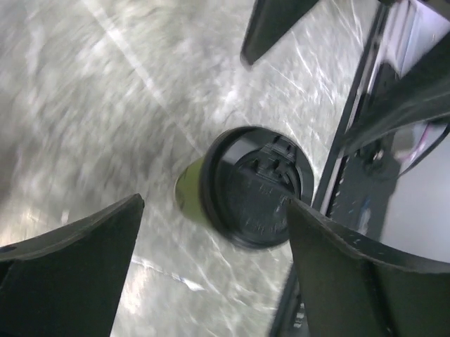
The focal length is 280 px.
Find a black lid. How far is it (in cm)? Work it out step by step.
Location: (255, 168)
Edges: (223, 234), (284, 137)
Span in pixels = sqrt((284 - 223)^2 + (234 - 137)^2) = 115 px
Real span: about 8.1 cm
Distance = focal length * real span / span in pixels = 280 * 8.1 / 115 = 19.7 cm
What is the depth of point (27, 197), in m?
0.226
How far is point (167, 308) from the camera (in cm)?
27.0
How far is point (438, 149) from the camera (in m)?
0.550
